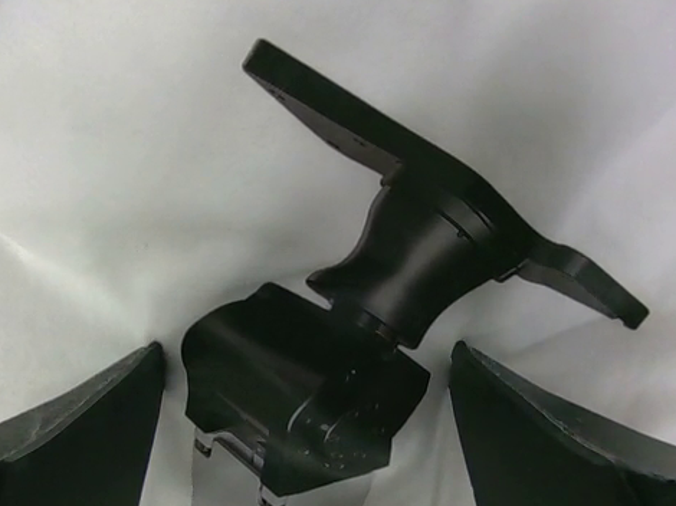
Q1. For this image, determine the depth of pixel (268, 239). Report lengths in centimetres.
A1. 14.3 cm

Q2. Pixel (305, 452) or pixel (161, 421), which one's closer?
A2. pixel (305, 452)

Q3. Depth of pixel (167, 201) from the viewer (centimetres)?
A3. 14.1 cm

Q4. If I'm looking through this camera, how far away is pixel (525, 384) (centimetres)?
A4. 11.4 cm

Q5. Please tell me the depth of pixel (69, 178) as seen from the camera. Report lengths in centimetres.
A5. 14.0 cm

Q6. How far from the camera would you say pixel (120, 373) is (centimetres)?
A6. 11.9 cm

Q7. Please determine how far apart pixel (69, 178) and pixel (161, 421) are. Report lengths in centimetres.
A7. 6.8 cm

